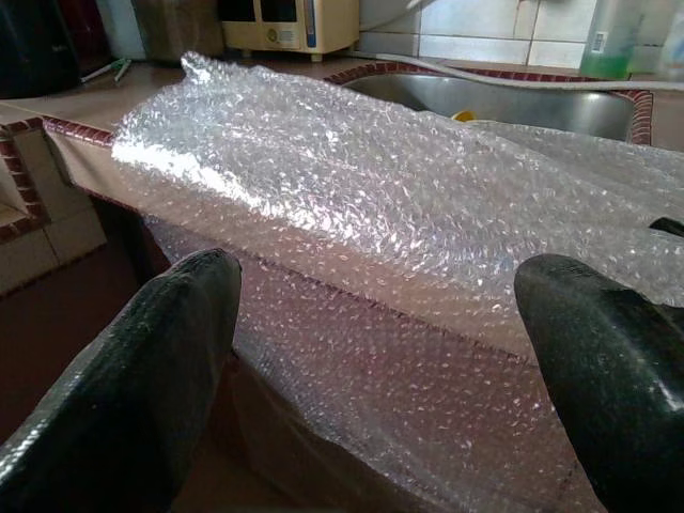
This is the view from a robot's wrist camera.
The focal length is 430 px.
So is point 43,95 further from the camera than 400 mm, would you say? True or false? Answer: True
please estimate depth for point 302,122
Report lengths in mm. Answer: ~343 mm
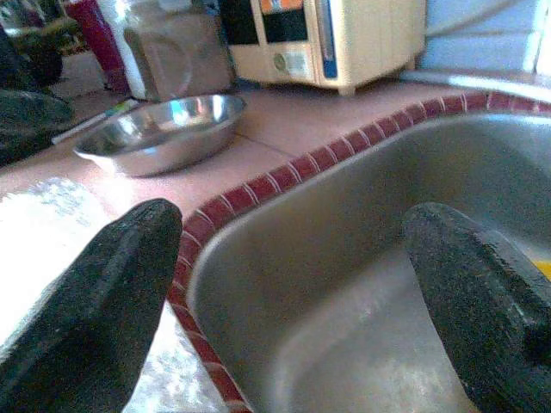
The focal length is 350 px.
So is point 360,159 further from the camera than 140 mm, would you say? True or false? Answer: True
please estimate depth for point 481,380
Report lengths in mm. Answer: ~68 mm
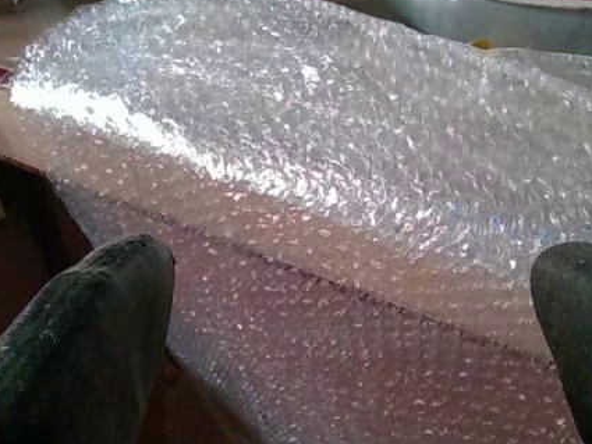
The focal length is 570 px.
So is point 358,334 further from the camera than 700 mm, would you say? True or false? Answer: False
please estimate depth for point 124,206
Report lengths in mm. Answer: ~396 mm
